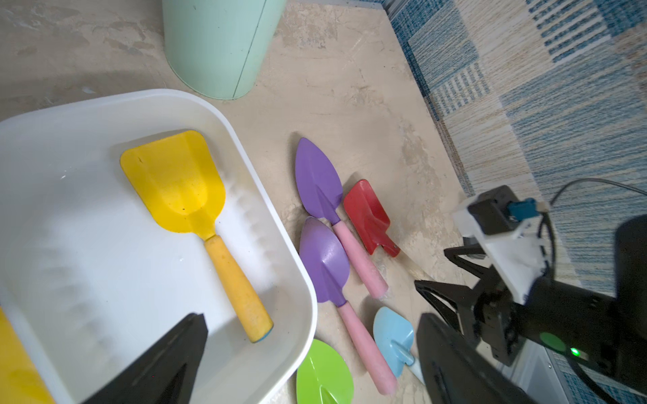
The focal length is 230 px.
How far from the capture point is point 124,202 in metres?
0.20

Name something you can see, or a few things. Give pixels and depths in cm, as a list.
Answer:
- yellow shovel [176,182]: 21.4 cm
- storage box [88,244]: 18.7 cm

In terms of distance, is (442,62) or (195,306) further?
(442,62)

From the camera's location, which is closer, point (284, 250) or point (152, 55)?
point (284, 250)

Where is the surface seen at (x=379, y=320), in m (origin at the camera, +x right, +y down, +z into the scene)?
(0.089, 0.155, 0.300)

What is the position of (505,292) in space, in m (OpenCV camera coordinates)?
(0.183, 0.086, 0.214)

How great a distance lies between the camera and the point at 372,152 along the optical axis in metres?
0.39

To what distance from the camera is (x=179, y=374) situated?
8.4 centimetres

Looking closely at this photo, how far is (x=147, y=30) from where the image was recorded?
253mm

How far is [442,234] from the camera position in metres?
0.43

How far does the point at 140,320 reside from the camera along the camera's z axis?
19.0 centimetres

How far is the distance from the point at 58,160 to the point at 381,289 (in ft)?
1.11

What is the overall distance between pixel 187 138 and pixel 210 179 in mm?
42

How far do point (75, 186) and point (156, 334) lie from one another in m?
0.14

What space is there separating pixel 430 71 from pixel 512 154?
250 mm

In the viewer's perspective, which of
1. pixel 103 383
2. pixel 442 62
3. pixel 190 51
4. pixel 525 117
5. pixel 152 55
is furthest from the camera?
pixel 442 62

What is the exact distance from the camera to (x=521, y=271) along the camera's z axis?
0.667ft

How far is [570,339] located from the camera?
18.0 cm
